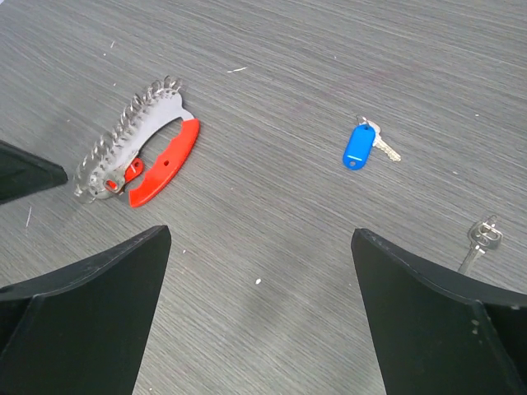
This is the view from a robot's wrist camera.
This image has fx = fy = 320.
* **the blue-headed key at (x=359, y=147) grasp width:** 2.2cm
* **max dimension of the blue-headed key at (x=359, y=147):** 5.0cm
* **distance from camera to the small silver key at (x=486, y=238):** 27.0cm
* **the blue-headed key at (x=359, y=147) depth value:** 31.2cm
